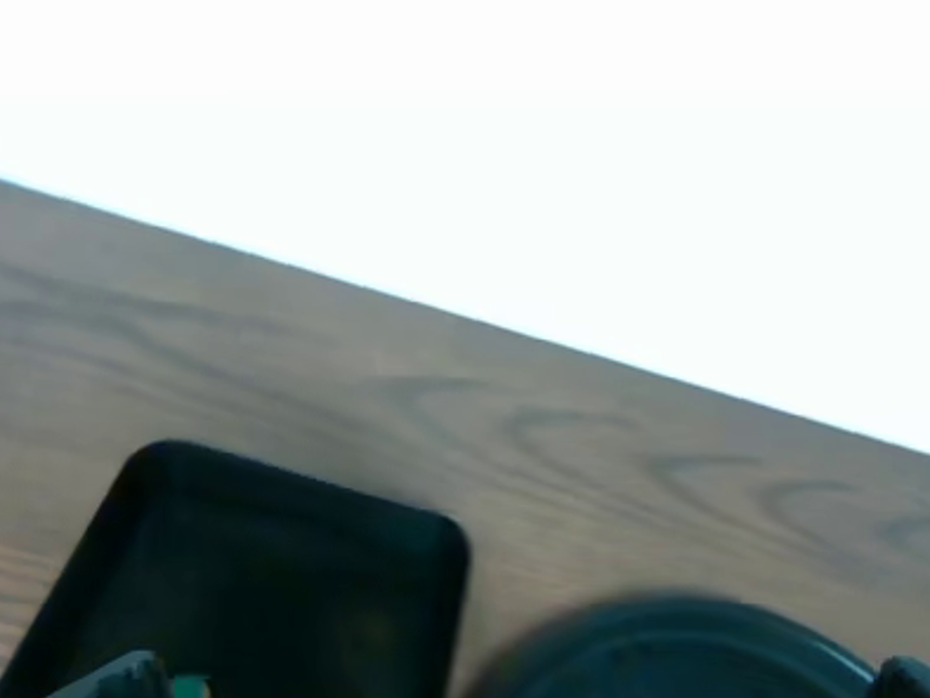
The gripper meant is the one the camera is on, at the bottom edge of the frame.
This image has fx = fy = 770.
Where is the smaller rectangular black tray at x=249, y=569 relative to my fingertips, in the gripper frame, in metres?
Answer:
0.149 meters to the left, then 0.183 meters down, then 0.270 meters forward
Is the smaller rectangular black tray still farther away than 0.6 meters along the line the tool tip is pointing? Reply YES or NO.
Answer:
NO
